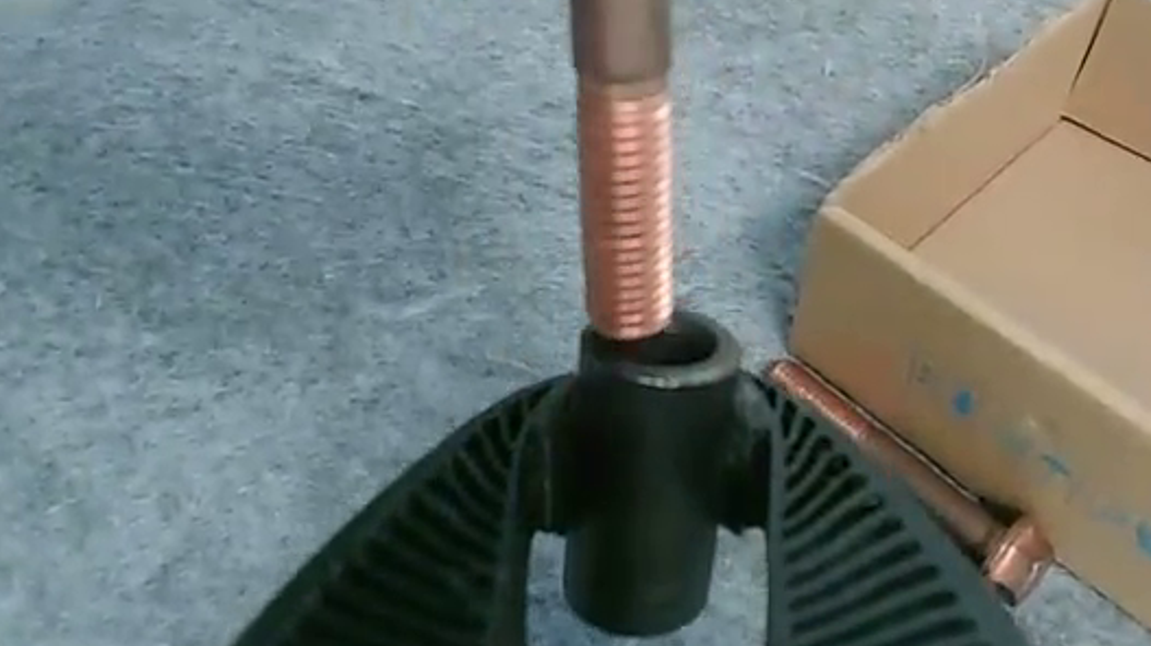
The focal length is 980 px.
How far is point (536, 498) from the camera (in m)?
0.11
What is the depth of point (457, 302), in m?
0.26
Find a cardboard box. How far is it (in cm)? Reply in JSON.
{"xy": [1097, 282], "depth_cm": 28.0}
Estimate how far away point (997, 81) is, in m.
0.27
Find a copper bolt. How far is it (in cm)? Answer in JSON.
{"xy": [1014, 555], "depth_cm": 20.3}
